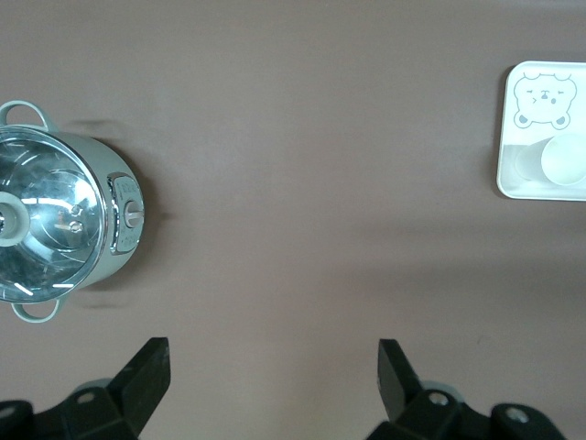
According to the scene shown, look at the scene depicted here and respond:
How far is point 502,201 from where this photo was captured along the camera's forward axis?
60.3 centimetres

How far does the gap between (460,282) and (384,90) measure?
35.5cm

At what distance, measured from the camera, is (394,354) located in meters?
0.133

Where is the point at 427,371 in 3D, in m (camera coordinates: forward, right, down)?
(0.638, 0.237, 0.267)

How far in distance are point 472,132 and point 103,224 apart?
58.7 cm

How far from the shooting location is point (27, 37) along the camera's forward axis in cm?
57.8

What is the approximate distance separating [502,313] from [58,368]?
0.809 metres

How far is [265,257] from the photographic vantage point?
2.025 ft

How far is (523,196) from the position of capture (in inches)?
23.18

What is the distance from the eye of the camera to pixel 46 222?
1.856ft

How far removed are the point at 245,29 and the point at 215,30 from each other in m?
0.049

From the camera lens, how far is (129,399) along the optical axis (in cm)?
11.6

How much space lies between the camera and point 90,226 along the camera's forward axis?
564mm

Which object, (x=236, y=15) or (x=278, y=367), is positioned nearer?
(x=236, y=15)

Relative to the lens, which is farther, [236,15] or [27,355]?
[27,355]

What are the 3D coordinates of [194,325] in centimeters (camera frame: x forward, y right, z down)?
(63.3, -18.1, 18.2)

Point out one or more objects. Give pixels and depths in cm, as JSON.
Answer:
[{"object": "tray", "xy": [545, 128], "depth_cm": 58.4}]

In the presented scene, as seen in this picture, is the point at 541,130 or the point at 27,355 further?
the point at 27,355
